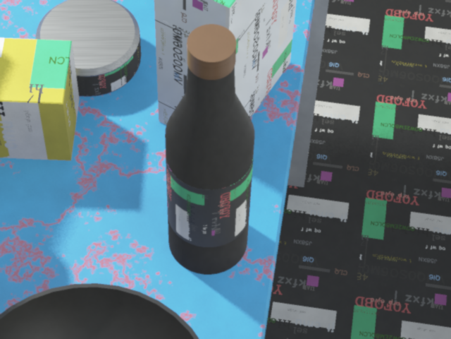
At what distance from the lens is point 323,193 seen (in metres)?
2.07

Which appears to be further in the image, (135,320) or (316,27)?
(316,27)

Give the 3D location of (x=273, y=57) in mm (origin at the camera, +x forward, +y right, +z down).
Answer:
(988, 39, -89)

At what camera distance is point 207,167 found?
2.649 feet

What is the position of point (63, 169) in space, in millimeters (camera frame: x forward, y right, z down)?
(973, -128, 0)

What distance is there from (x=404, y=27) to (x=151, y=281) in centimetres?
145.3

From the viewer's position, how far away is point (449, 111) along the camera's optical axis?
2.17m

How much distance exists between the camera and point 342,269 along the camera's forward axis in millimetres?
1988

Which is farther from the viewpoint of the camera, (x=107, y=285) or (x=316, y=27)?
(x=316, y=27)

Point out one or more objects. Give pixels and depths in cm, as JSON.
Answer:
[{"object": "can", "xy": [96, 42], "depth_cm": 100.1}]

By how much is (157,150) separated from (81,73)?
8.7cm

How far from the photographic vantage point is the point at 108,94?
1.02m

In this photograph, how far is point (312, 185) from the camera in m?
2.08

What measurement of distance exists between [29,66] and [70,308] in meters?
0.19

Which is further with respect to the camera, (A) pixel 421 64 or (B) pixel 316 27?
(A) pixel 421 64

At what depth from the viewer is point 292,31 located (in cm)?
100.2

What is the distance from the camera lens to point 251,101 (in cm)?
98.6

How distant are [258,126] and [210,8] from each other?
0.559 feet
